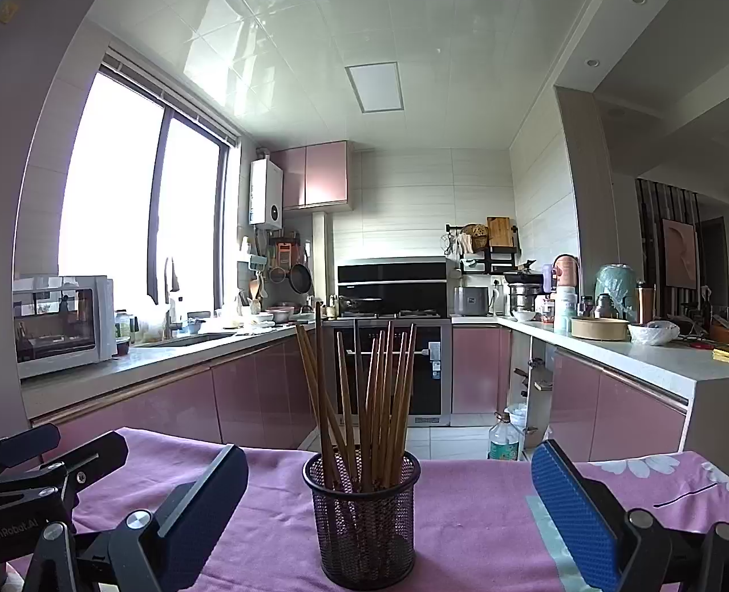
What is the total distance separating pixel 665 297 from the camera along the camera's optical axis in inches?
96.79

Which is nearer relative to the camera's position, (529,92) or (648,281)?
(529,92)

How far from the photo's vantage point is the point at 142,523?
5.9 cm

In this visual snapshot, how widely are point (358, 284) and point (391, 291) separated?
270 millimetres

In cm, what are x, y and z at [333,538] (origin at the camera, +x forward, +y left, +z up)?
(20.6, 2.5, -17.0)

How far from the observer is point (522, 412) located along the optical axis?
67.01 inches

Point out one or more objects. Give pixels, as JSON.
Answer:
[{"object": "mesh cup", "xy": [362, 519]}]

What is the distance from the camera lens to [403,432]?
26.5 centimetres

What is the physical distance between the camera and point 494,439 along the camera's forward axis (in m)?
1.59

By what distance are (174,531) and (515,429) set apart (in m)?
1.85

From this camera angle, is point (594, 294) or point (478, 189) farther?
point (478, 189)

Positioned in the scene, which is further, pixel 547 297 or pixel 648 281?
pixel 648 281

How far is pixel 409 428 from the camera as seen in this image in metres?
2.33

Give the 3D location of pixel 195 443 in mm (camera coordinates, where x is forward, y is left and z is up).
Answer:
(462, 266, -216)

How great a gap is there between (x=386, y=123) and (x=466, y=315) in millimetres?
1569

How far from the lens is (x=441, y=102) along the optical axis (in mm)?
2108

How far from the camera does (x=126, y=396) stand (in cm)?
69.1

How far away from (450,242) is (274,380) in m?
1.86
